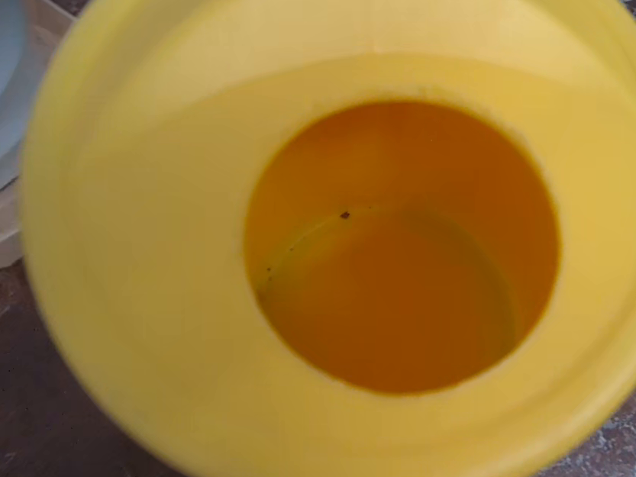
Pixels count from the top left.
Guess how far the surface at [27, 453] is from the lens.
About 0.223 meters.

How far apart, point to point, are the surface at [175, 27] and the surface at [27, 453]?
About 0.203 meters.

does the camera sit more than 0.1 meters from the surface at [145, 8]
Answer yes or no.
No.

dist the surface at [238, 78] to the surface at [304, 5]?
About 0.012 meters.

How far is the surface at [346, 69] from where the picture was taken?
About 0.068 meters.

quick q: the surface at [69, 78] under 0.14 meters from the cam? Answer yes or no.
Yes.

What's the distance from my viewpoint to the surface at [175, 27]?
About 0.069 meters.

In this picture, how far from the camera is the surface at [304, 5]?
About 0.068 meters.

